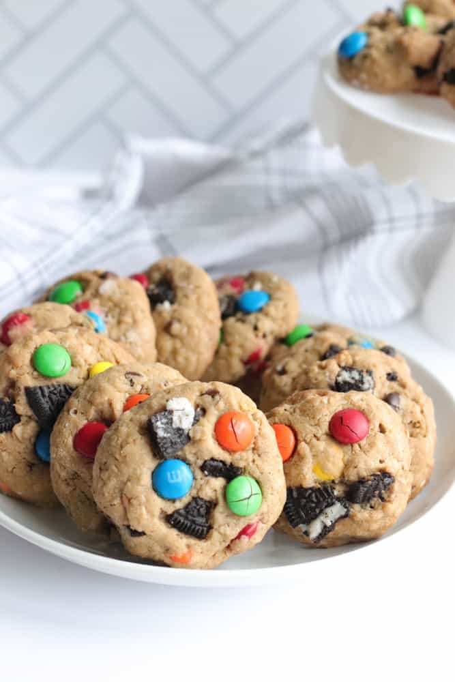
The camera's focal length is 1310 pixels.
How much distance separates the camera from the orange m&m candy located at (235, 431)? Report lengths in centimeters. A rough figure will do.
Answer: 43 cm
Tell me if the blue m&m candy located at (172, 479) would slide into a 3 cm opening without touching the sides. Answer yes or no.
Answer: Yes
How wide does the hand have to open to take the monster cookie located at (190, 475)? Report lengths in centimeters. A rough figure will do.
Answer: 6 cm
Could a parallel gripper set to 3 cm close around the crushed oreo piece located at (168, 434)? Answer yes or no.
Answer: Yes
